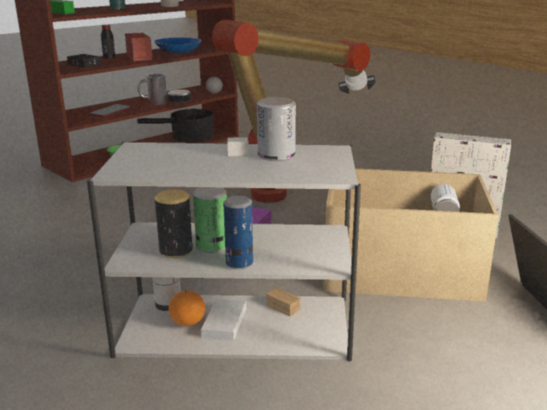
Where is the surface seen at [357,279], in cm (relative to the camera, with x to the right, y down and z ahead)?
(19.8, 17.6, 146.3)

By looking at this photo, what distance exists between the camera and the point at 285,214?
1.90m

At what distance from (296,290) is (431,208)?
0.43m

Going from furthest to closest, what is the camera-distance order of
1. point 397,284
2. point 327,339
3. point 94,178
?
point 397,284, point 327,339, point 94,178

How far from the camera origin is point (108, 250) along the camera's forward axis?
5.555ft

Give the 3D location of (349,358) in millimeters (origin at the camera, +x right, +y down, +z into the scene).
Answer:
(150, 305, 1238)

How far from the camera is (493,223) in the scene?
1.36 meters

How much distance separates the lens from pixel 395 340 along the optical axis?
1.30 m

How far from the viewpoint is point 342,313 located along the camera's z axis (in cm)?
138.2

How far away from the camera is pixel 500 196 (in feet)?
5.55

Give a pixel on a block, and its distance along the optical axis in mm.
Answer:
[238, 146], 1232 mm

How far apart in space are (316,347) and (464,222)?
0.43m

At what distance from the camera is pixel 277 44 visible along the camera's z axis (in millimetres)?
1804

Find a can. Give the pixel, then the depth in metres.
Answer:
(276, 128), 1.183 metres

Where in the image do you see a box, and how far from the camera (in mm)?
[224,319], 1329 mm

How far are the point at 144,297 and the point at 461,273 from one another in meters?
0.73

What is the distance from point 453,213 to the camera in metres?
1.36

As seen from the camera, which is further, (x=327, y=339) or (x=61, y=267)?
(x=61, y=267)

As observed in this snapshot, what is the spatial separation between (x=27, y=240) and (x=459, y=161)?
120.1 centimetres
